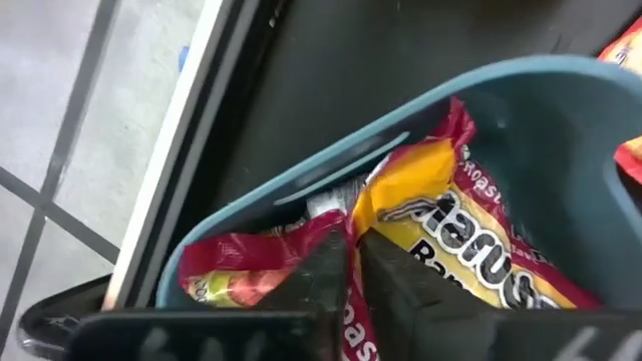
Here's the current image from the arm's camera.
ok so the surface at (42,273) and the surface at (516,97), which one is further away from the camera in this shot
the surface at (42,273)
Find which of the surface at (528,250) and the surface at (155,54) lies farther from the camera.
the surface at (155,54)
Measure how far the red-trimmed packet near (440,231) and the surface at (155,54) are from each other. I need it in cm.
130.2 cm
